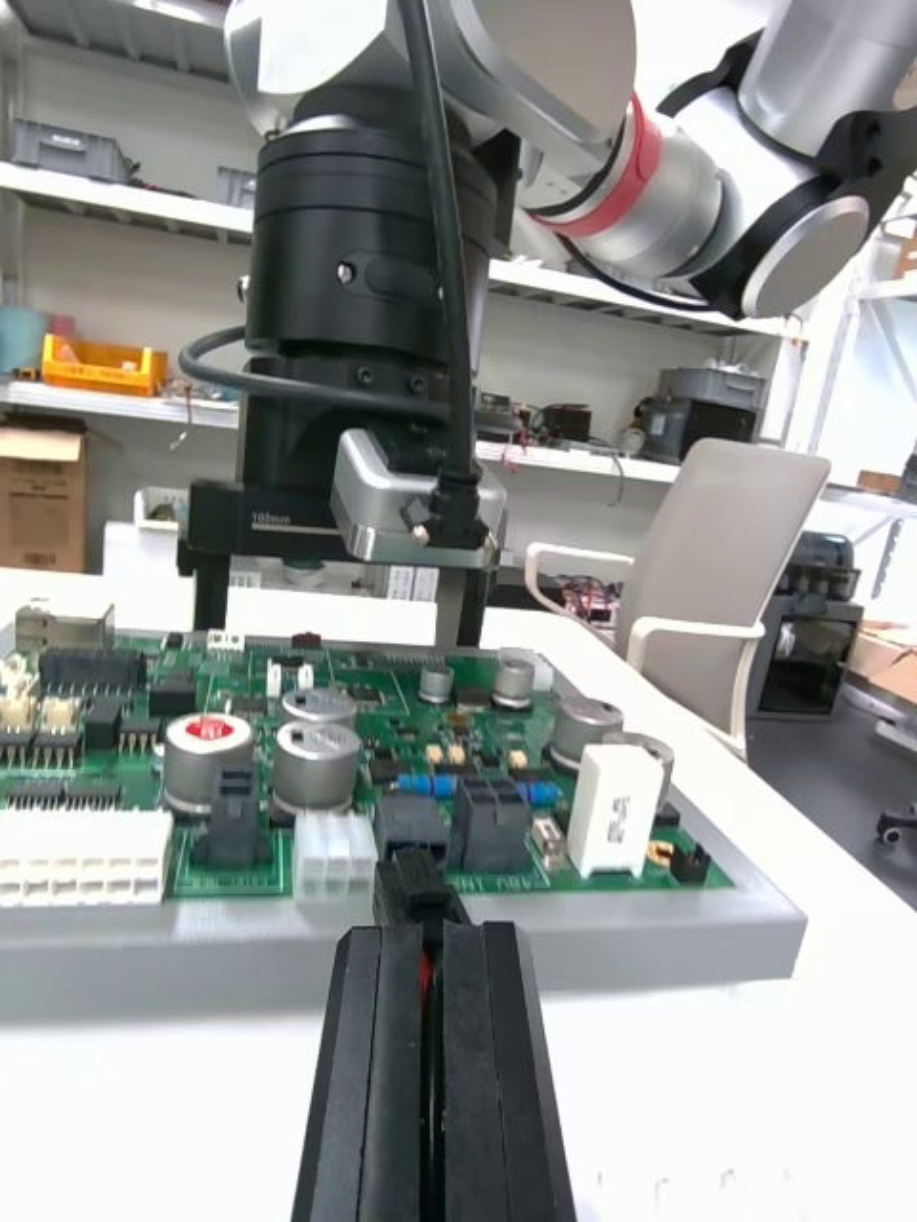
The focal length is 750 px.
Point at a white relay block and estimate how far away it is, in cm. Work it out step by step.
Pixel: (616, 799)
Edges: (601, 871), (628, 746)
Apparent size = √((628 - 601)² + (871 - 746)²) = 128 px
True size ≈ 2.8 cm
Depth = focal length · true size / apparent size = 750 · 2.8 / 128 = 16.4 cm
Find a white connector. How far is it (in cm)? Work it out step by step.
Pixel: (67, 854)
Edges: (85, 810), (85, 904)
Apparent size = 904 - 810 = 94 px
True size ≈ 1.7 cm
Depth = focal length · true size / apparent size = 750 · 1.7 / 94 = 13.6 cm
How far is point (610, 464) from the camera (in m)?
2.721
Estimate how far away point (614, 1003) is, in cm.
15.8
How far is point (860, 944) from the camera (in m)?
0.388
